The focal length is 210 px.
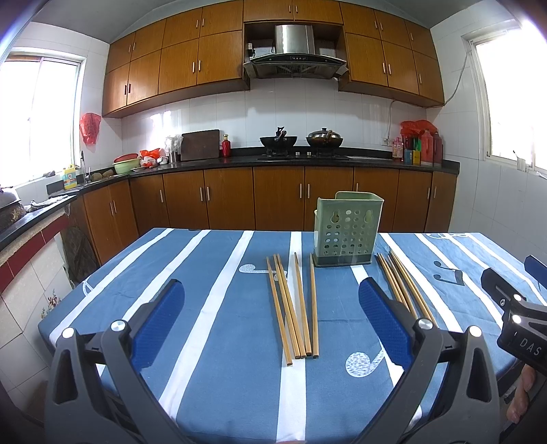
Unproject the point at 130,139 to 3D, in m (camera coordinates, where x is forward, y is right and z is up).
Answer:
(1.936, -1.693, 0.988)

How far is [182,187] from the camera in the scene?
1.533m

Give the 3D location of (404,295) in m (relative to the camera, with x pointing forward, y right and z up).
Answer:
(0.298, 0.230, -0.127)

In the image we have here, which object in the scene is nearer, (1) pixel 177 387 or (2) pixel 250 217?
(1) pixel 177 387

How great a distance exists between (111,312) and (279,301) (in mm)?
295

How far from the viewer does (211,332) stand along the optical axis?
252mm

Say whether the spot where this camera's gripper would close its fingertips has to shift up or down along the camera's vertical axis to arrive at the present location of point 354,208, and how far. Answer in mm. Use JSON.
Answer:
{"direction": "up", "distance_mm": 60}

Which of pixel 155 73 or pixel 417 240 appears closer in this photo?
pixel 417 240

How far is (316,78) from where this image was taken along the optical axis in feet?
5.506

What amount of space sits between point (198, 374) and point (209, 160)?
179.4 cm

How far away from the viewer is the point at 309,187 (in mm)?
1510

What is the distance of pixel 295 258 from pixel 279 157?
1268 millimetres

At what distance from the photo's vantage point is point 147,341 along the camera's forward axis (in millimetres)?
64

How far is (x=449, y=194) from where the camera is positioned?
1446 millimetres

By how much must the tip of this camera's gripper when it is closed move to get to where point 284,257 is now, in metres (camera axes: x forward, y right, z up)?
(0.326, 0.026, -0.040)

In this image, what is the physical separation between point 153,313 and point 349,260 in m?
0.398

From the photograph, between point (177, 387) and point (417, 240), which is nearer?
point (177, 387)

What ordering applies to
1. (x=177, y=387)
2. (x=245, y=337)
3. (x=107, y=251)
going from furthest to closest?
(x=107, y=251) → (x=245, y=337) → (x=177, y=387)

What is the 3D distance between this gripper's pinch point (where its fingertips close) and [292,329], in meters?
0.170

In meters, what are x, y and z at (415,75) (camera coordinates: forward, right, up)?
(1.272, 1.363, 1.406)

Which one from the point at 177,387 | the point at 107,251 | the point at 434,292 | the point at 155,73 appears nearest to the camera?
the point at 177,387

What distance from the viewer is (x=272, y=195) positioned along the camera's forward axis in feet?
5.044

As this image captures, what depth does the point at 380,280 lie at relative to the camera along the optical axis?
1.154ft

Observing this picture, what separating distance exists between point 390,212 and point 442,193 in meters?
0.611

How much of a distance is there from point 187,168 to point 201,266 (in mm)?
1281

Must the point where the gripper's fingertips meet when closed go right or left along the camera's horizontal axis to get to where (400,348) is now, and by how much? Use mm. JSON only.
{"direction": "right", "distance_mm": 51}

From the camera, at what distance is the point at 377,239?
0.520 meters
